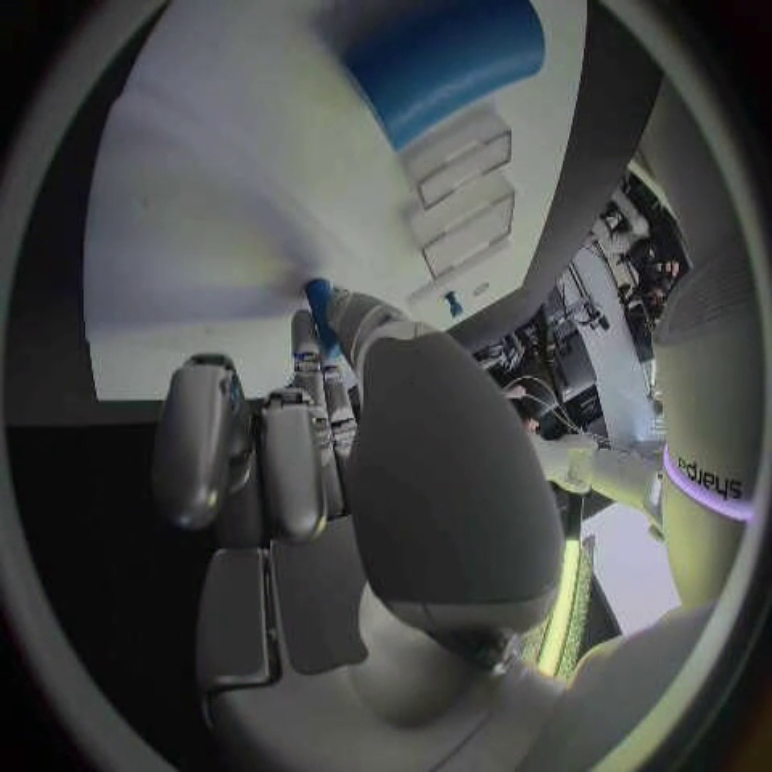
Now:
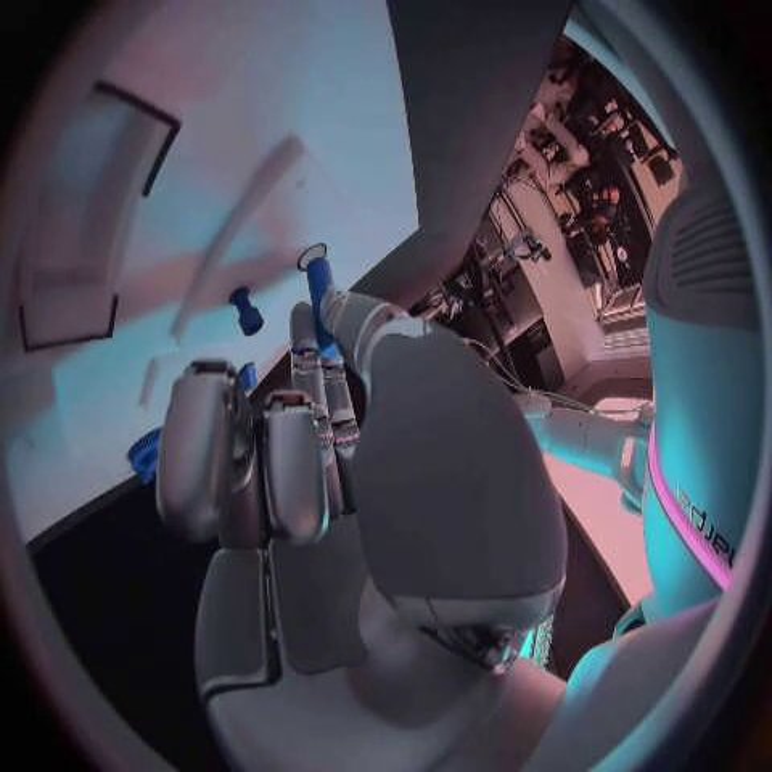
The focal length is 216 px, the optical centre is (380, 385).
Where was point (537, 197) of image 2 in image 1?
[600, 264]
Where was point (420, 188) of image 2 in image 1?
[530, 264]
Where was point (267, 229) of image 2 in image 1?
[479, 268]
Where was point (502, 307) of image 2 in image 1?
[559, 368]
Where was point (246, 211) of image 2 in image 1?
[479, 257]
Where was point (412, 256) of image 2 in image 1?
[508, 304]
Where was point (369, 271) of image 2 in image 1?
[486, 306]
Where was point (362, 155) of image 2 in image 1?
[518, 247]
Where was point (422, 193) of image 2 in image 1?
[529, 267]
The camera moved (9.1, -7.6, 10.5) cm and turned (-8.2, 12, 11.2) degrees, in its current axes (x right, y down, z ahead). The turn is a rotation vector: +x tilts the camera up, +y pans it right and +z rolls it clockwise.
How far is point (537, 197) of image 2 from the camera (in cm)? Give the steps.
Match in image 1: (600, 264)
Lens distortion: too large to triangulate
Depth by eye ≈ 181.5 cm
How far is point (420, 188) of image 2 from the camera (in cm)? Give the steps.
Match in image 1: (530, 264)
Lens distortion: too large to triangulate
Depth by eye ≈ 14.8 cm
